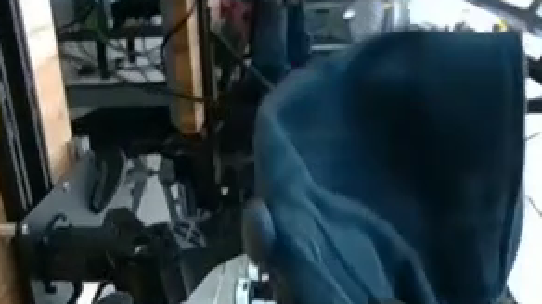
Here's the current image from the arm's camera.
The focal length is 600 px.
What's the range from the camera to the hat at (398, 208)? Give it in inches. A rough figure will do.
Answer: 8in
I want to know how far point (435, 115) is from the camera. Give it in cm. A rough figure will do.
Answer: 21cm
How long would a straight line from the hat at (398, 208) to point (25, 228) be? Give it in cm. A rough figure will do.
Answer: 45cm
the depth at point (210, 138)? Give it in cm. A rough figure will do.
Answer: 186cm
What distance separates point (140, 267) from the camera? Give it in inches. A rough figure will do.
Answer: 22in
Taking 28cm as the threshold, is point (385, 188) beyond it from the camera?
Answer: no
